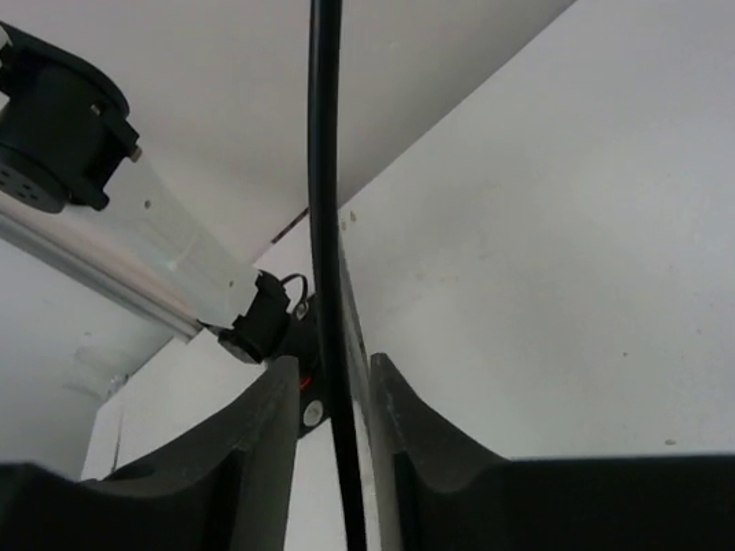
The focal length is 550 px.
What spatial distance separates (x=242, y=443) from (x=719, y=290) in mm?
379

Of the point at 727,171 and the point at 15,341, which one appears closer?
the point at 727,171

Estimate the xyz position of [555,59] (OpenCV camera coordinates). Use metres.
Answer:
(0.219, -0.251, 0.643)

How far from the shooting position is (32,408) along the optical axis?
1051 millimetres

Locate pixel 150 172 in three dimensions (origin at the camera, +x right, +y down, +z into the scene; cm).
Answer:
(-16.9, -8.0, 42.1)

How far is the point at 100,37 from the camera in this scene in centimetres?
66.6

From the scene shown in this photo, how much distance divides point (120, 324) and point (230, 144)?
1.383 feet

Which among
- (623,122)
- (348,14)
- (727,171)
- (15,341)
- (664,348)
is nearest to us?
(664,348)

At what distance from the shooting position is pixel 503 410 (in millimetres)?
427

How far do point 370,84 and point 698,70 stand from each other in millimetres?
421

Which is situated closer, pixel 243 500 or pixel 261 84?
pixel 243 500

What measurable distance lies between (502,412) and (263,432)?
14.40 inches

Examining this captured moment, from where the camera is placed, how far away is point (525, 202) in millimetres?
543

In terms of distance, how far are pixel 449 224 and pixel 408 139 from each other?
280mm

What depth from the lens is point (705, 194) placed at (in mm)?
411

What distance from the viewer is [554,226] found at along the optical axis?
0.499m

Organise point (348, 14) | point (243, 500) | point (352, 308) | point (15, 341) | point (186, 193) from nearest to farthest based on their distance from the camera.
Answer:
point (243, 500) < point (352, 308) < point (348, 14) < point (186, 193) < point (15, 341)

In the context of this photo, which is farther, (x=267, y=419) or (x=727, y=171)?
(x=727, y=171)

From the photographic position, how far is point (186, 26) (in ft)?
2.238

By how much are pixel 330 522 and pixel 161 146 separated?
1.833 ft

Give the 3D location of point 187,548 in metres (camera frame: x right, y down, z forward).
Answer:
(-0.018, 0.027, 0.053)

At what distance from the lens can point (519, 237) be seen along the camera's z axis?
20.56 inches

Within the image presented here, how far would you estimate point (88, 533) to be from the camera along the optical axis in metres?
0.040
